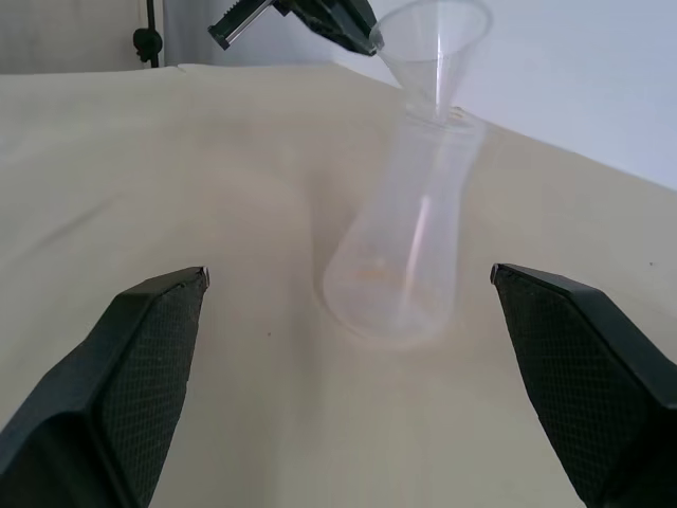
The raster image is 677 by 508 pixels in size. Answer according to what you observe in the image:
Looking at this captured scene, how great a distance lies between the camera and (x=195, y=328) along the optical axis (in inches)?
3.56

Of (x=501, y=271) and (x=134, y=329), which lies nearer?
(x=134, y=329)

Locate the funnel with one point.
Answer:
(436, 48)

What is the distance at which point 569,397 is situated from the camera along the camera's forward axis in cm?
7.0

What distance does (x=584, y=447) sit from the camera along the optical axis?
0.067 m

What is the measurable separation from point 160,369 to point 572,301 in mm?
73

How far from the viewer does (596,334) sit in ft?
0.216

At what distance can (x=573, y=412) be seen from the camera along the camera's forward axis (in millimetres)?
70

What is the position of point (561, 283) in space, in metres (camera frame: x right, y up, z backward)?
(0.043, -0.006, -0.078)

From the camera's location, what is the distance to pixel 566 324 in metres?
0.072

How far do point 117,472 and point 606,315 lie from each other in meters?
0.080

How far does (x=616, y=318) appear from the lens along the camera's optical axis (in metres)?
0.068

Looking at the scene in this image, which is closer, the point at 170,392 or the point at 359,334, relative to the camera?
the point at 170,392

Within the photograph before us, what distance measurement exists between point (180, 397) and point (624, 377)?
0.076m

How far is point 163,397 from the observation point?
73 millimetres

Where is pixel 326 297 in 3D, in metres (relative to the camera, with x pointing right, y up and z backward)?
(-0.004, -0.030, -0.282)

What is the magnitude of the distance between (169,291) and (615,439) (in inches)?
3.06

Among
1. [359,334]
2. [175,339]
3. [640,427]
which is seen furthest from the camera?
[359,334]
